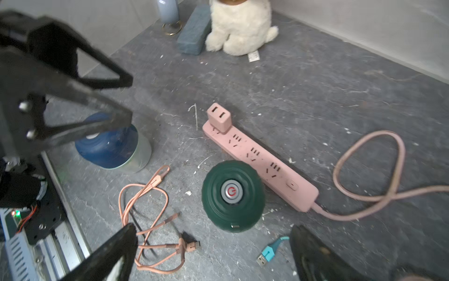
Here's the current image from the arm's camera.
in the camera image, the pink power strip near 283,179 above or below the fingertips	above
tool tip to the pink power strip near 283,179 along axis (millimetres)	148
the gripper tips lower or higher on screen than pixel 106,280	higher
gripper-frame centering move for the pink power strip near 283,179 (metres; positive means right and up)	0.110, -0.085
